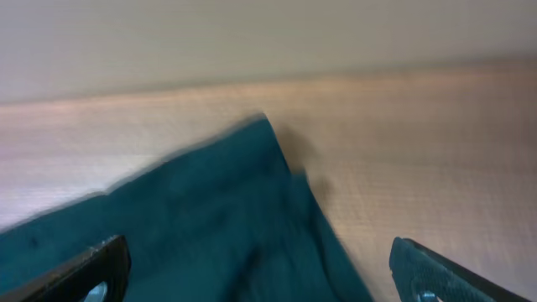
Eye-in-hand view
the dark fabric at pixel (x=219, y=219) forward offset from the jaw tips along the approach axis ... 13.8 cm
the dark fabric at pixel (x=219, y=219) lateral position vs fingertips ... left by 4.5 cm
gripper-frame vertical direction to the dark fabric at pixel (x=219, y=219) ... down
